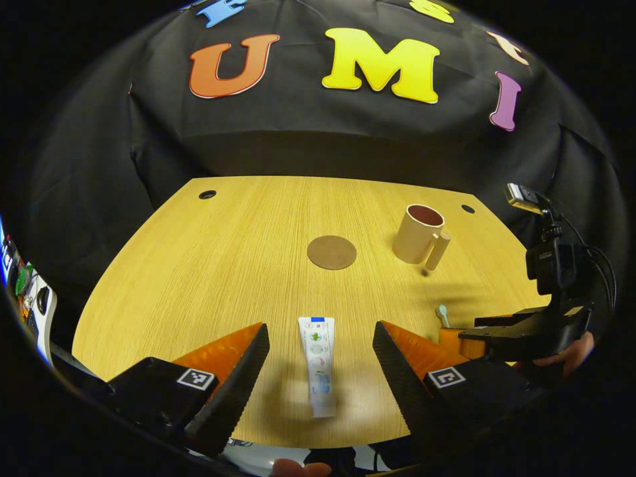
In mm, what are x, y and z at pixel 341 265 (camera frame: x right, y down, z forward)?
(40, 51, 354)

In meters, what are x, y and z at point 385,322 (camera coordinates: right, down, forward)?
(0.048, 0.067, 0.133)

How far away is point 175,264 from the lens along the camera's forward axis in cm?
32.7

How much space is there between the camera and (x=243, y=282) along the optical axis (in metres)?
0.31

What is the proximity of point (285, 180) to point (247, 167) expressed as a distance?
0.14m

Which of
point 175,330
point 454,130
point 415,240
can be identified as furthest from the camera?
point 454,130

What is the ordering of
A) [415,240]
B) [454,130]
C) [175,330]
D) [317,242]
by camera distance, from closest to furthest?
[175,330]
[415,240]
[317,242]
[454,130]

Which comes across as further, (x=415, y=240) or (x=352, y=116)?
(x=352, y=116)

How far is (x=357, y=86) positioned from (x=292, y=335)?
0.66 m

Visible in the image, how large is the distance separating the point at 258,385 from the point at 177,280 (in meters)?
0.23

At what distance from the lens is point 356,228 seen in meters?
0.44

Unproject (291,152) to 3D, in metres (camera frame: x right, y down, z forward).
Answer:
(-0.079, -0.288, 0.578)

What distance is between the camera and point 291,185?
0.59m

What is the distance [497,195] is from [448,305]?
28.92 inches

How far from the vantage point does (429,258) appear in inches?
12.41

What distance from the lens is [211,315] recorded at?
10.19 inches

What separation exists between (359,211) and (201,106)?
58.0cm

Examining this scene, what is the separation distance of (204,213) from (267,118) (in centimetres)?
34.0

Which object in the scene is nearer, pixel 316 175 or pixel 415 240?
pixel 415 240

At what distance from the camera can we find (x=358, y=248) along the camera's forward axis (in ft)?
1.28

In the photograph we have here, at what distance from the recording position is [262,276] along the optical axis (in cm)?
32.6

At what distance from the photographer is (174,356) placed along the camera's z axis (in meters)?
0.20
